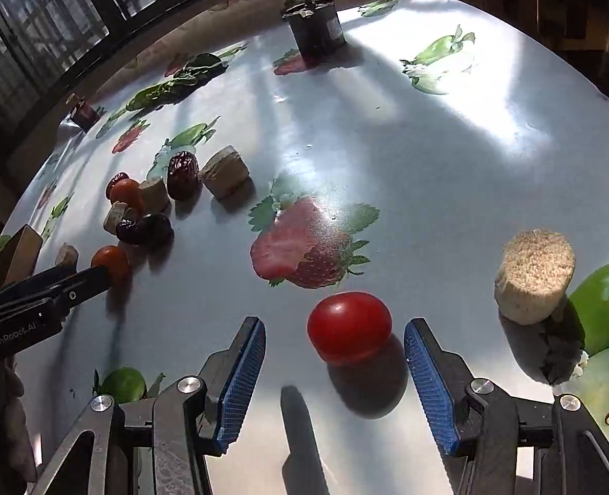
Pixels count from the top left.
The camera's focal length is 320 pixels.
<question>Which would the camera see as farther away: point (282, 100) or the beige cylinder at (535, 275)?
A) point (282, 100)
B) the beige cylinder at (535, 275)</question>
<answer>A)</answer>
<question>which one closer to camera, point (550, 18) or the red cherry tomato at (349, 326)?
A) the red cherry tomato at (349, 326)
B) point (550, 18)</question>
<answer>A)</answer>
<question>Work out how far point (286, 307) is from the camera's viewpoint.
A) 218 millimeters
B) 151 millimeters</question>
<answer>B)</answer>
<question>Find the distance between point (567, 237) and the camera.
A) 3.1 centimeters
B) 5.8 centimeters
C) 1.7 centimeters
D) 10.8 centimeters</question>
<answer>D)</answer>
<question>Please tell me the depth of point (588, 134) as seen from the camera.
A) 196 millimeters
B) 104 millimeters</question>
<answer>B)</answer>
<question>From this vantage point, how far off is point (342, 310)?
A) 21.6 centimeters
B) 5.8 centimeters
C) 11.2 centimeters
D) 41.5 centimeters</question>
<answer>C)</answer>
